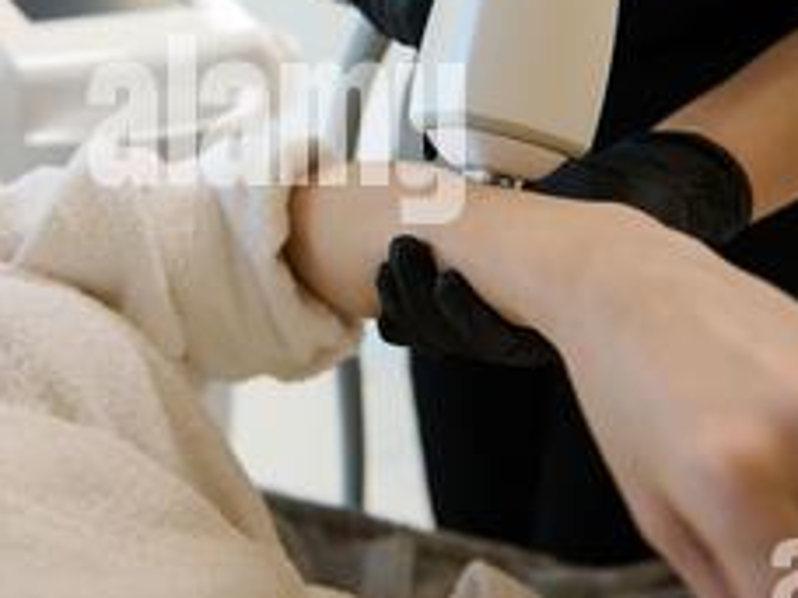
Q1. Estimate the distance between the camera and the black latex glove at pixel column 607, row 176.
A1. 91.1 cm

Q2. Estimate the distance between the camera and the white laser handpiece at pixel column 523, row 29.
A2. 80.1 cm

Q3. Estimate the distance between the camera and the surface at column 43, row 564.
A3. 84.6 cm

